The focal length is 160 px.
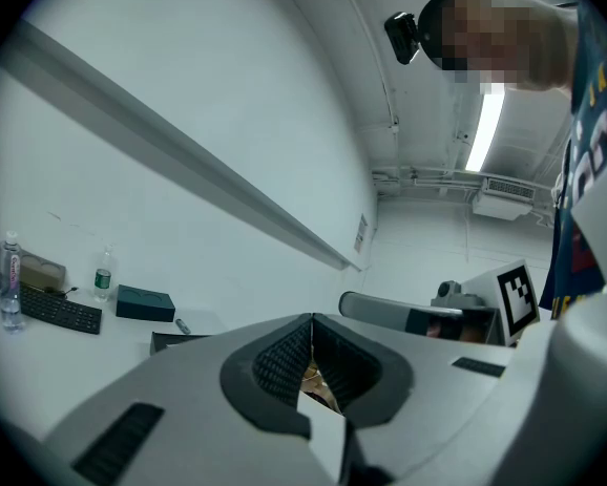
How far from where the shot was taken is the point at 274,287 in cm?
120.7

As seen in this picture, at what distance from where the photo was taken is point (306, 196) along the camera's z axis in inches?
42.77

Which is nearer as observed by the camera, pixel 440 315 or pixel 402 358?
pixel 402 358

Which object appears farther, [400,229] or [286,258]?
[400,229]

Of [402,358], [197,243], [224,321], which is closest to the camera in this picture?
[402,358]

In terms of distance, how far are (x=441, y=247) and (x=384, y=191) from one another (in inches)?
55.65

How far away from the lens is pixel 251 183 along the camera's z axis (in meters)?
0.728

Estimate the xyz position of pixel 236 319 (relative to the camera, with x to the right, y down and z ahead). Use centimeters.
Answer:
(-44.2, 50.8, 96.2)

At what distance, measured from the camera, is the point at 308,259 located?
59.54 inches

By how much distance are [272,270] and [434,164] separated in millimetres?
2754

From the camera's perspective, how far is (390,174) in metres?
2.206

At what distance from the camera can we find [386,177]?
7.421ft

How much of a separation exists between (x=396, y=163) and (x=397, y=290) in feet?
6.429

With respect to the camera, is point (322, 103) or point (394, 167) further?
point (394, 167)

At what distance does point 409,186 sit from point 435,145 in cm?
83.2

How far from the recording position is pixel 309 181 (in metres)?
1.079

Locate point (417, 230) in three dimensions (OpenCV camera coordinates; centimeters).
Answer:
(196.5, -20.7, 236.1)

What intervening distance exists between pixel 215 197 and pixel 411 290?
107.74 inches

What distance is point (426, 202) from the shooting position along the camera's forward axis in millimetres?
2376

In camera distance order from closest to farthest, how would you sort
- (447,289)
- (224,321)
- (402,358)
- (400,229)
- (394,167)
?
(402,358) < (447,289) < (224,321) < (394,167) < (400,229)

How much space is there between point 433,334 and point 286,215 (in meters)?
1.005

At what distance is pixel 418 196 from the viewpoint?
8.095 feet

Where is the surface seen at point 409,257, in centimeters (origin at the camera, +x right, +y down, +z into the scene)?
(174.3, 25.7, 231.7)
